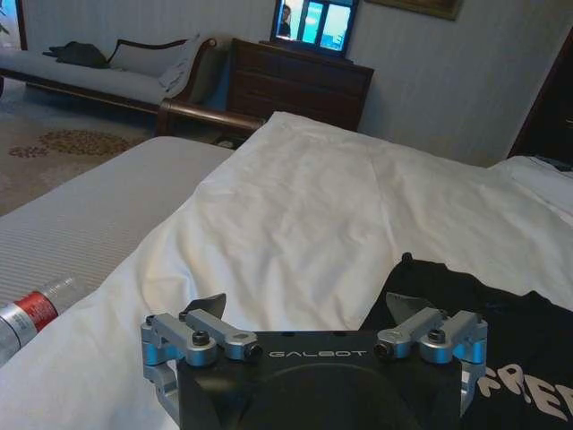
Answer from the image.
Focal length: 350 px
Kindly provide the distance between the point at (80,77) and the point at (302,106). I need it in millimetres.
Answer:
roughly 1776 mm
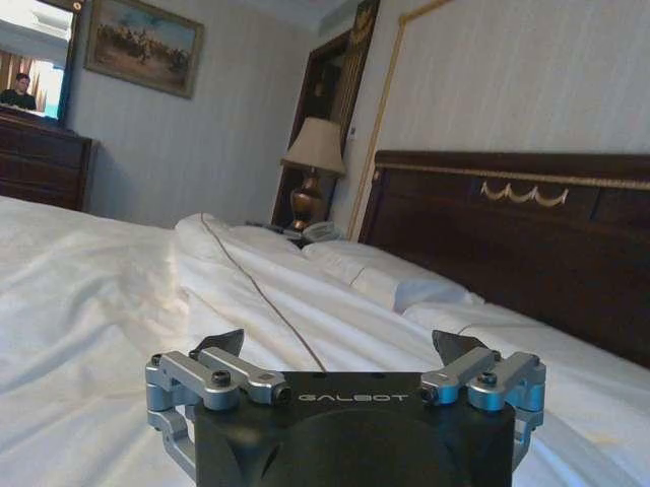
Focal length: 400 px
Kindly provide the distance between the point at (483,92) and the point at (643,283). I need it in millimetres.
Answer:
roughly 966 mm
